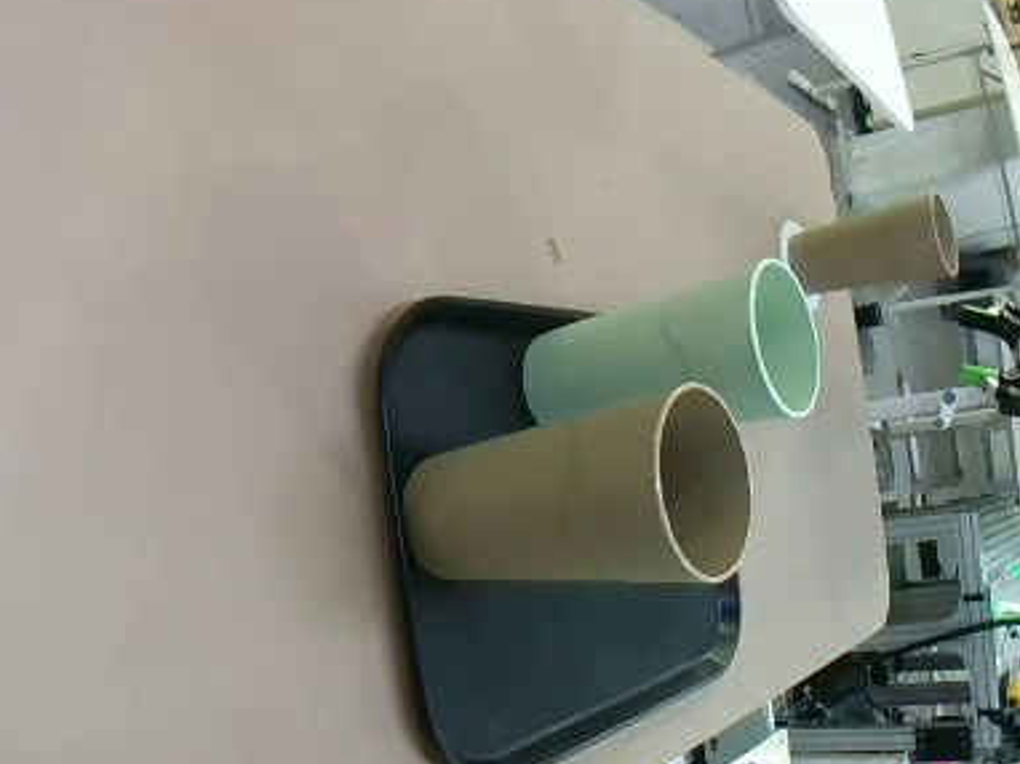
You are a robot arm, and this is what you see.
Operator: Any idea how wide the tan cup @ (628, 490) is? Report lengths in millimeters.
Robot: 69 mm
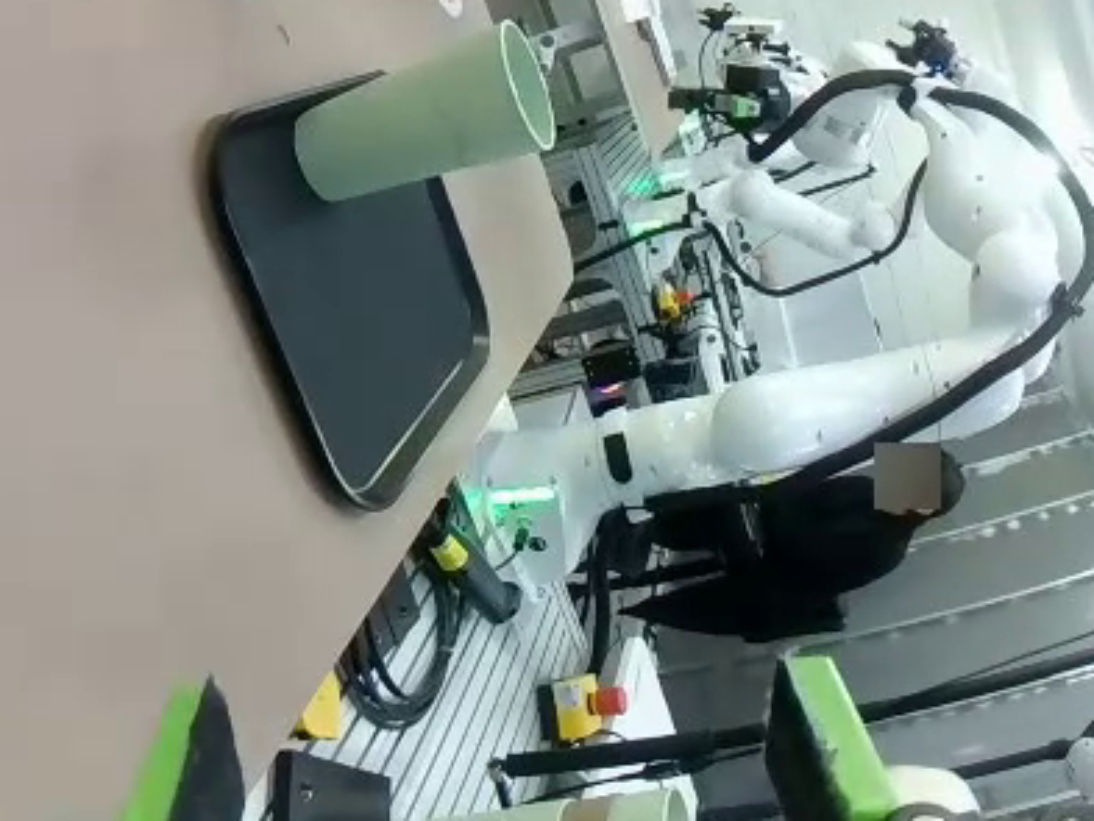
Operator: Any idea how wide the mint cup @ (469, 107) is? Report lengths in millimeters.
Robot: 71 mm
